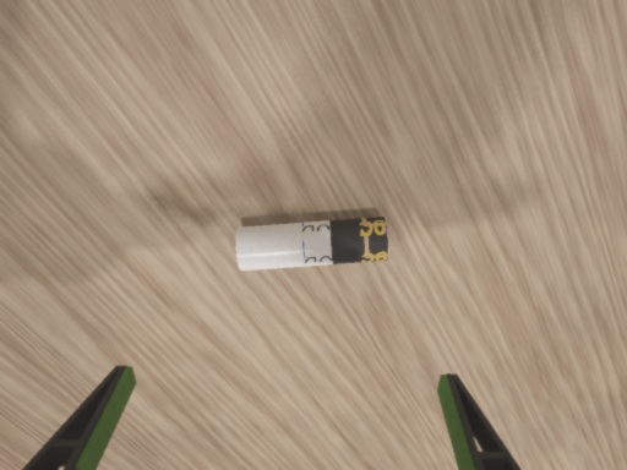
Measured point to point, the battery at (311, 244) and the spot at (85, 103) are 11.6 cm apart.
The battery at (311, 244) lies at roughly 20.0 cm from the camera.
The 3D distance between the spot at (626, 83) and the spot at (304, 201) comes to 14.6 cm.
In this image, the depth of the spot at (279, 110) is roughly 19.1 cm.
The direct distance between the spot at (279, 110) and the spot at (230, 463) works out to 24.8 cm.
The distance of the spot at (419, 315) from the spot at (156, 460) is about 21.3 cm.
